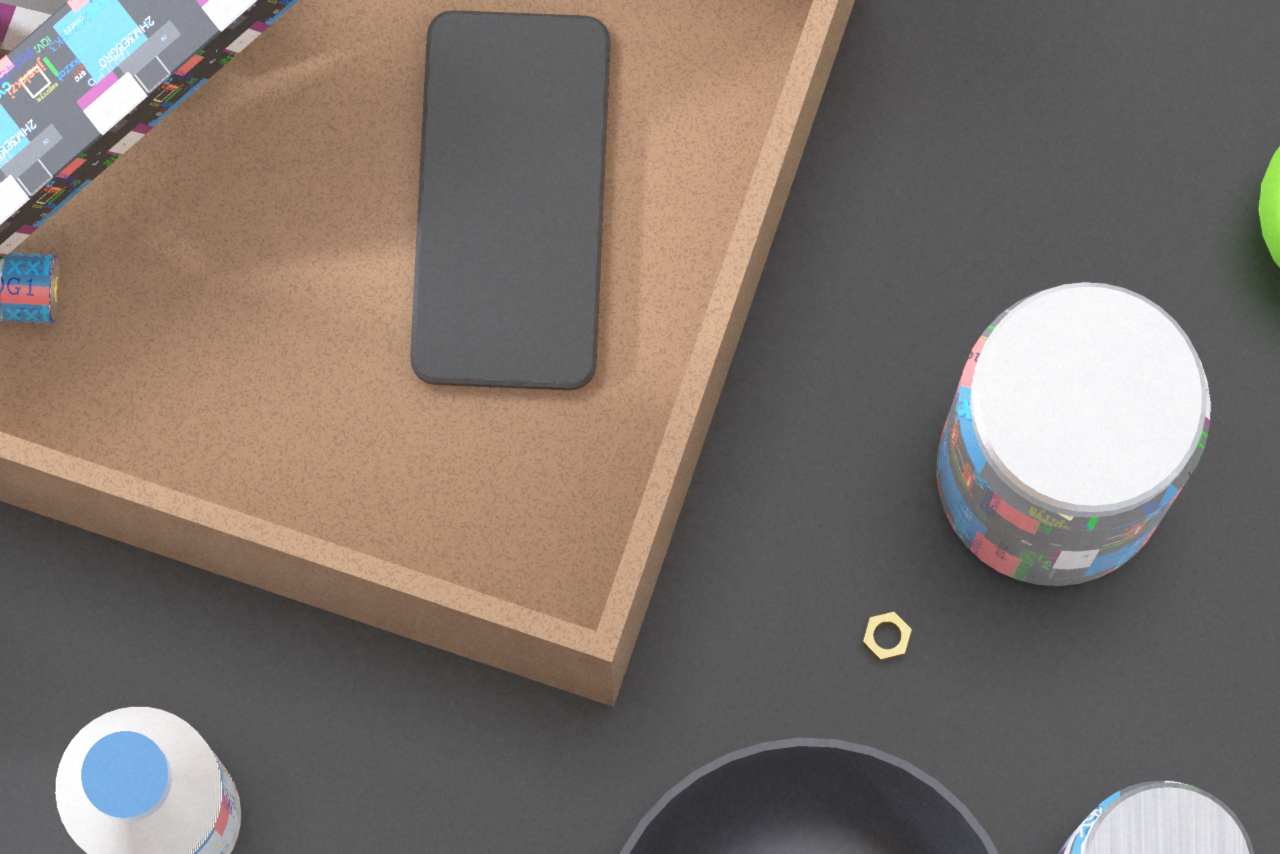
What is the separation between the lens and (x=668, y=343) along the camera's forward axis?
68.36 inches

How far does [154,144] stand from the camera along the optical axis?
1.751m

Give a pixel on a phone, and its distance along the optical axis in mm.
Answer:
(510, 200), 1738 mm

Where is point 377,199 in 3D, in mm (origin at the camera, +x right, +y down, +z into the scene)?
(-100, -87, 1747)

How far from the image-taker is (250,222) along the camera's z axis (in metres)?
1.745

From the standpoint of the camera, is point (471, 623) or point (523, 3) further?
point (523, 3)

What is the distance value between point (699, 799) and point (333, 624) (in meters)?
0.158

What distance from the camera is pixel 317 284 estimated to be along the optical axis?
174.1 centimetres

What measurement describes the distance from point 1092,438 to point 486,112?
0.296 meters

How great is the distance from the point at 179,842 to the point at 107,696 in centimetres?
12.3

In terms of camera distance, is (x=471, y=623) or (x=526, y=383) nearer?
(x=471, y=623)

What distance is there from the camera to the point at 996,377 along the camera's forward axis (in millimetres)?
1585

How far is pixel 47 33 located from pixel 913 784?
1.352ft

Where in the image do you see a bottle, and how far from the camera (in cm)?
(146,788), 157.3 cm

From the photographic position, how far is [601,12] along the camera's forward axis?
1761mm

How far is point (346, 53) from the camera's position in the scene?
175.8cm

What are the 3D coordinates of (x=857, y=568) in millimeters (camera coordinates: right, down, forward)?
(82, 53, 1723)

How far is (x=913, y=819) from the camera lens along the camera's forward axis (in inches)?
65.98

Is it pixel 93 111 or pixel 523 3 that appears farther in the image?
pixel 523 3
